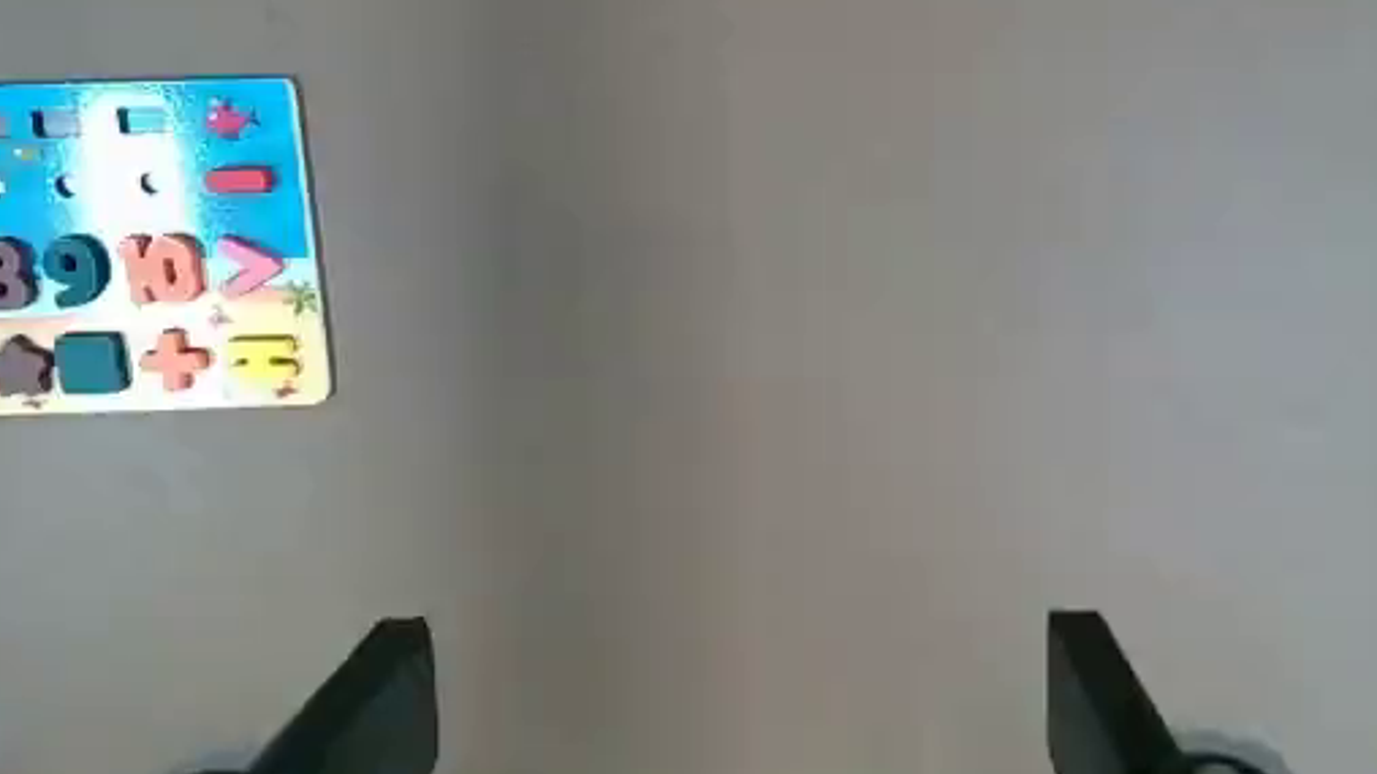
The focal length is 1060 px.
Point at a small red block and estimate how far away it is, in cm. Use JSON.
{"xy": [234, 177], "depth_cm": 55.3}
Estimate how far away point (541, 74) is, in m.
0.549
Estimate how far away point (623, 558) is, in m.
0.600
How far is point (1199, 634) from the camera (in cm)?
61.2
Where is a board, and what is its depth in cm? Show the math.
Location: (126, 221)
Opposite edges: (124, 83), (133, 408)
Size in the image = √((133 - 124)² + (408 - 83)²) = 325 px
Actual size ≈ 17.7 cm
Distance from the camera = focal length · actual size / size in the image = 1060 · 17.7 / 325 = 57.7 cm
